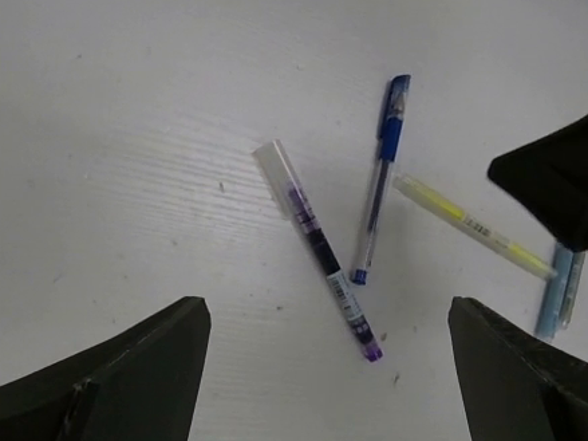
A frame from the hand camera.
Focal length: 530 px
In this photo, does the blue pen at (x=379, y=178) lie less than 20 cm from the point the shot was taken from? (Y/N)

N

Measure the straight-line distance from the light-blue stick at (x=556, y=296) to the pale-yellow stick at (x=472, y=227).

The pale-yellow stick at (x=472, y=227) lies at a distance from the light-blue stick at (x=556, y=296) of about 9.3 cm.

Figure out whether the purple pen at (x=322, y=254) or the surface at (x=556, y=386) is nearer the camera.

Checking the surface at (x=556, y=386) against the purple pen at (x=322, y=254), the one with less depth is the surface at (x=556, y=386).

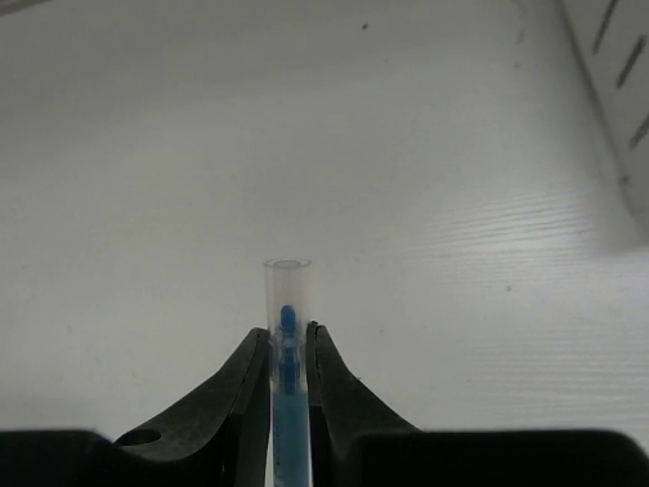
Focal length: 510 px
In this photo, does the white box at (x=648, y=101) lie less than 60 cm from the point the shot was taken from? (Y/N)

Y

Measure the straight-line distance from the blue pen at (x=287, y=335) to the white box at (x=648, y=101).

The white box at (x=648, y=101) lies at a distance from the blue pen at (x=287, y=335) of about 23.2 cm.

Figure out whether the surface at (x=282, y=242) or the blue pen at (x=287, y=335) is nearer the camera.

Checking the blue pen at (x=287, y=335) against the surface at (x=282, y=242), the one with less depth is the blue pen at (x=287, y=335).

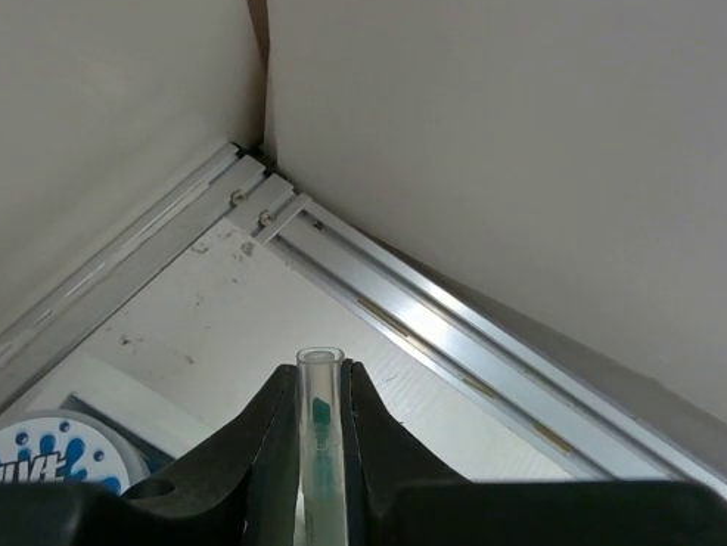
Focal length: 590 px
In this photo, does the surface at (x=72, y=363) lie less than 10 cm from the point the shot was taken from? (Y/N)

N

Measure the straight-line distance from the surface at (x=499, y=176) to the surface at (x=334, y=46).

The surface at (x=334, y=46) lies at a distance from the surface at (x=499, y=176) of about 12.8 cm.

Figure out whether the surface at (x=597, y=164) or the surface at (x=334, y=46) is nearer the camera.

Checking the surface at (x=334, y=46) against the surface at (x=597, y=164), the one with less depth is the surface at (x=597, y=164).

